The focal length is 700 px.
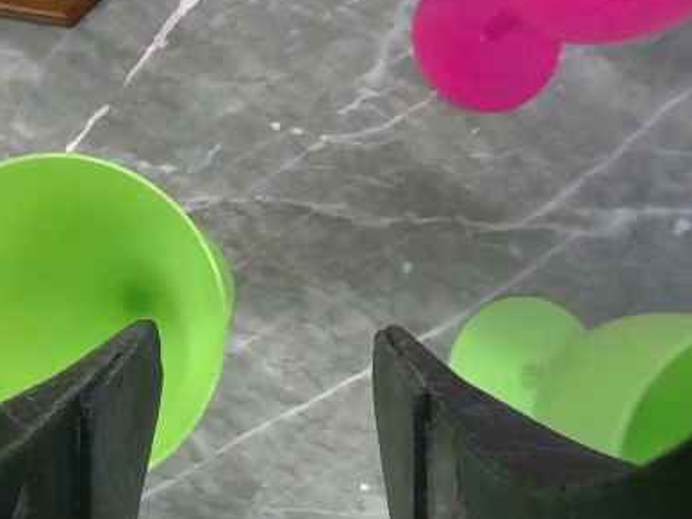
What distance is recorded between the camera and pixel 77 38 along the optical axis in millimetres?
323

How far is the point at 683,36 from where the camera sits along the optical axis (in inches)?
14.24

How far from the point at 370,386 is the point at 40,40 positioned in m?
0.23

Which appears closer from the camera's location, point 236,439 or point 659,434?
point 659,434

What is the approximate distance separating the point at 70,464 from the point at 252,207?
0.844ft

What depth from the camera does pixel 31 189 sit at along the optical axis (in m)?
0.18

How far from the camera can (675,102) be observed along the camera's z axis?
1.185 ft

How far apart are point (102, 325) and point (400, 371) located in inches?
7.25

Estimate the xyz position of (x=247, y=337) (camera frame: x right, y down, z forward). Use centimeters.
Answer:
(-4.8, 3.8, 33.4)

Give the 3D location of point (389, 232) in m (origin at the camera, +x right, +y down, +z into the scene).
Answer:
(0.021, -0.013, 0.343)

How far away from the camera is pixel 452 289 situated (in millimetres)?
347

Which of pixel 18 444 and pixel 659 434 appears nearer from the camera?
pixel 18 444

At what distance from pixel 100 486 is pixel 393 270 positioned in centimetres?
25.7

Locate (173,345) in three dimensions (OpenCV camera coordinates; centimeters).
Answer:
(-6.3, 3.1, 25.2)

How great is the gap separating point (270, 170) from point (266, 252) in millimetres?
39

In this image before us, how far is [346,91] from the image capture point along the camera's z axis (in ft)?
1.11

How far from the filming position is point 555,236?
354 mm

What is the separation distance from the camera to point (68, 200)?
0.641 feet

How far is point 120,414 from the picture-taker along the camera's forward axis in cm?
10.5

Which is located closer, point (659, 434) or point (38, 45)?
point (659, 434)

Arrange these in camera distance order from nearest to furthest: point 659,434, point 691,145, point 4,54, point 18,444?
1. point 18,444
2. point 659,434
3. point 4,54
4. point 691,145

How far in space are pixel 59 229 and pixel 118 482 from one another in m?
0.13

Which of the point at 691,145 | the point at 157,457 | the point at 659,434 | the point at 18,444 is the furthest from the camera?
the point at 691,145
